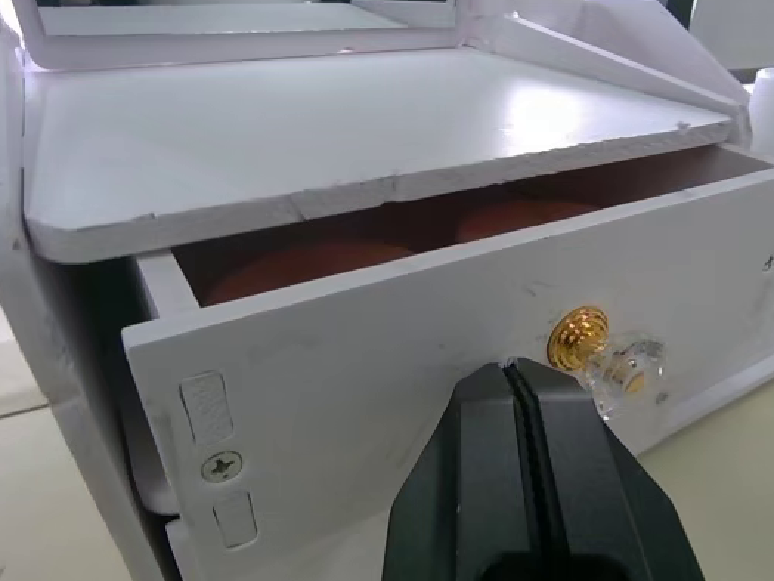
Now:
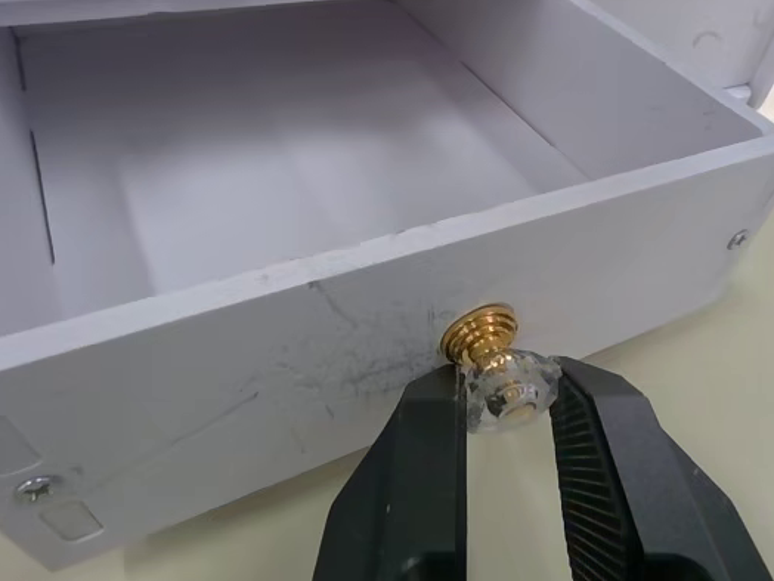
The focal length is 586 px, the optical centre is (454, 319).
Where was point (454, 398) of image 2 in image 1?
on the gripper
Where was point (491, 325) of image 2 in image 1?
moved
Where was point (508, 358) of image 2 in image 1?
moved
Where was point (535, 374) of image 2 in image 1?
moved
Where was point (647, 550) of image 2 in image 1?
on the gripper
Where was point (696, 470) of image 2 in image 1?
on the gripper
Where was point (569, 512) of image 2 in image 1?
on the gripper
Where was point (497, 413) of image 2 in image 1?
moved
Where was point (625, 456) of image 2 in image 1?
on the gripper
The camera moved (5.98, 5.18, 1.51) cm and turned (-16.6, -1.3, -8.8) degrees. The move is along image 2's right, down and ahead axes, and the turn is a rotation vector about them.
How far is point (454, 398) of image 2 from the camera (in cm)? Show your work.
In image 1: it moves with the camera, so can't triangulate
Depth ≈ 8.2 cm
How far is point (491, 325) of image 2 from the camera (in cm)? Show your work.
In image 1: it moved, so can't triangulate
Depth ≈ 8.9 cm
